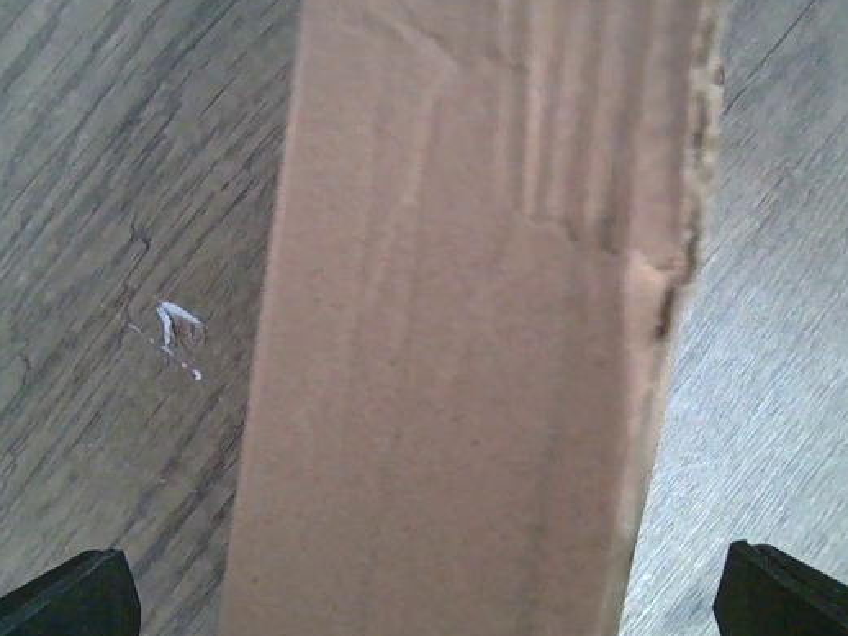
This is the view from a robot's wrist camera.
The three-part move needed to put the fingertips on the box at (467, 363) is 4 mm right, 45 mm up and 16 mm back.
